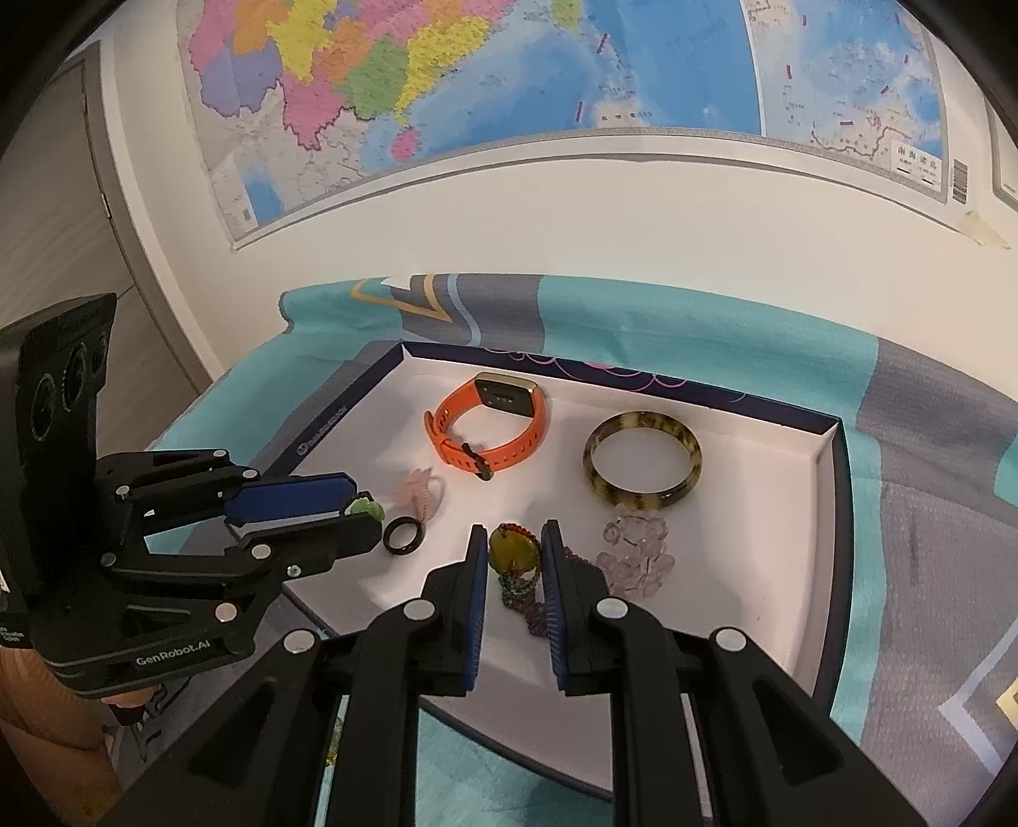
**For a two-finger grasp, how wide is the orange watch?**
6.7 centimetres

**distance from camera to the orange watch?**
23.0 centimetres

